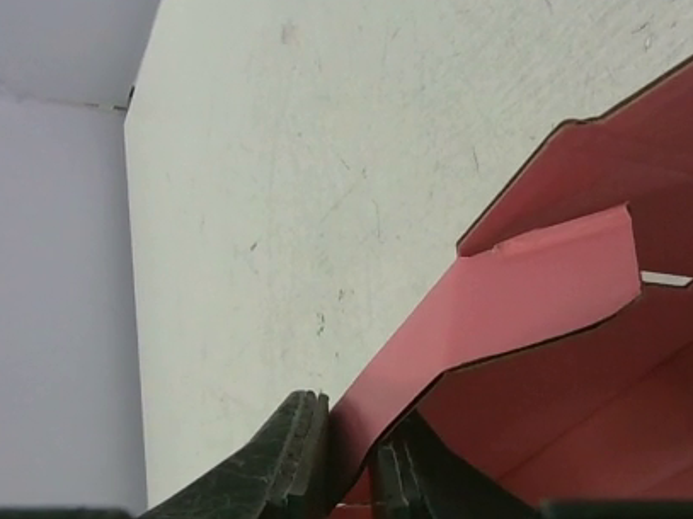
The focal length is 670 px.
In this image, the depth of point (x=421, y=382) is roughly 98 millimetres.
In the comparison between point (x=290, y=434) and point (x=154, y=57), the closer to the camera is point (x=290, y=434).
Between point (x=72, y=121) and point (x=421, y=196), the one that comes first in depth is point (x=421, y=196).
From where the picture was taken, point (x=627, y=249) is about 87 millimetres away.
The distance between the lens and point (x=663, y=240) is 112 millimetres.
